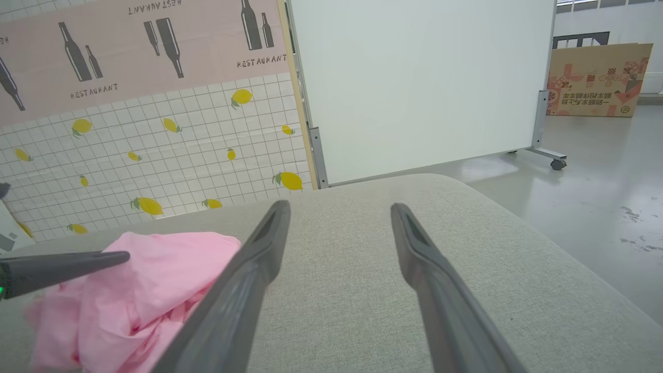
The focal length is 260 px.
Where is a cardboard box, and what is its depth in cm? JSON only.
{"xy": [595, 78], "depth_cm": 164.8}
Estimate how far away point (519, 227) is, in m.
0.363
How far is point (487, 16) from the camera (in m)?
1.015
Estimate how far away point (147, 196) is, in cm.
102.1
